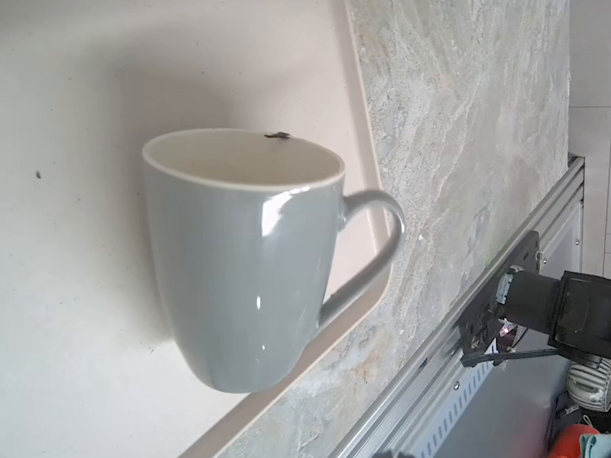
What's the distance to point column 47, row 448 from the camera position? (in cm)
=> Depth: 20.9 centimetres.
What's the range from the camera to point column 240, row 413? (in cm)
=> I'd say 26.7 centimetres.
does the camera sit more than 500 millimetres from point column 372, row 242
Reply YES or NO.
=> NO
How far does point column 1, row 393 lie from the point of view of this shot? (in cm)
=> Point column 1, row 393 sits about 19.6 centimetres away.
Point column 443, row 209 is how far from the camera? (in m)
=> It's about 0.388 metres away.
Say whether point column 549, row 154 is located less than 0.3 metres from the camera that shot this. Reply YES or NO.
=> NO
